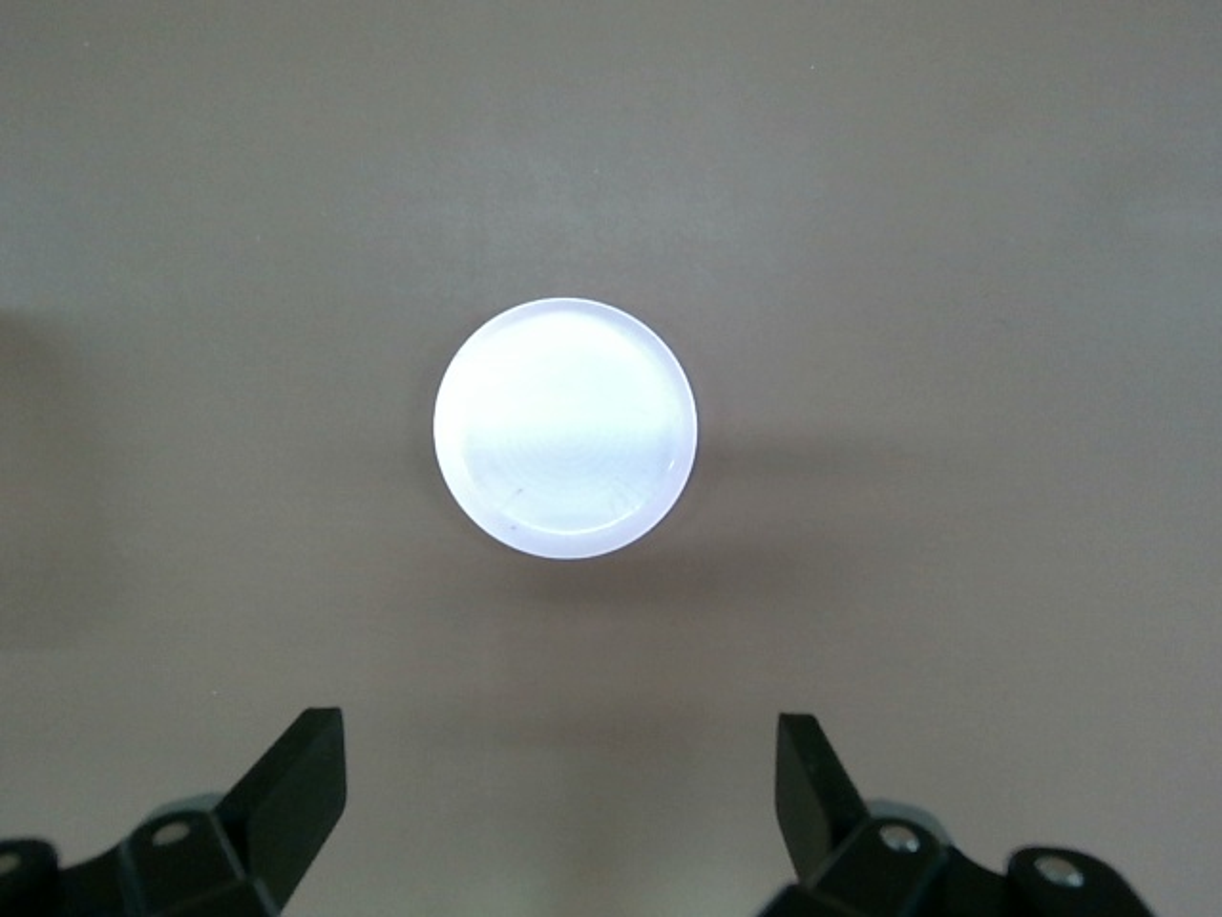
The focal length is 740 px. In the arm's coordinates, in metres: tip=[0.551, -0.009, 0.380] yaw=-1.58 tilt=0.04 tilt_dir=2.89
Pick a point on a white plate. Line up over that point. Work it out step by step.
White plate: at (568, 426)
Going straight down, the gripper lands at: (600, 465)
Gap right in the image ≈ -0.023 m
Gap up in the image ≈ 0.028 m
Image right, in the arm's axes = (cos(yaw), sin(yaw)) = (cos(-1.58), sin(-1.58)) = (-0.009, -1.000)
Image up, in the arm's axes = (-sin(yaw), cos(yaw)) = (1.000, -0.009)
Move = gap right · image right + gap up · image up = -0.023 · (-0.009, -1.000) + 0.028 · (1.000, -0.009) = (0.028, 0.023) m
Target = tip + move = (0.551, -0.009) + (0.028, 0.023) = (0.579, 0.014) m
Length of the move = √(0.028² + 0.023²) = 0.036 m
Lined up before the move (within 0.02 m)? 0.036 ≥ 0.02, so no
